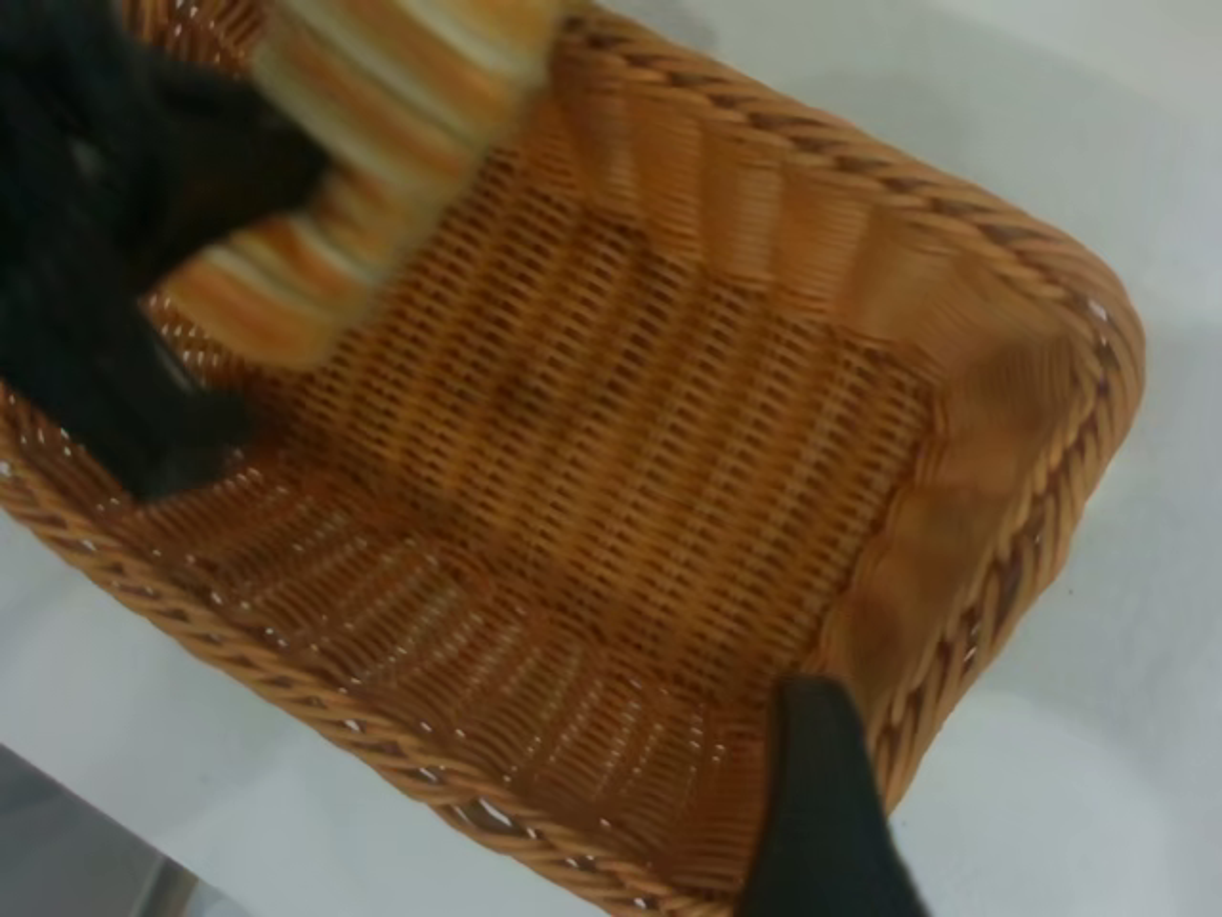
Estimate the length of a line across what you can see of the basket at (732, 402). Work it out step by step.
Actual size ≈ 20.7 cm
Edges: (354, 753), (786, 99)
Size in the image = √((786 - 354)² + (753 - 99)²) = 784 px
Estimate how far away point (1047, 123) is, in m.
0.349
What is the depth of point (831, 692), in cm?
11.6
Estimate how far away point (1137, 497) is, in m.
0.344
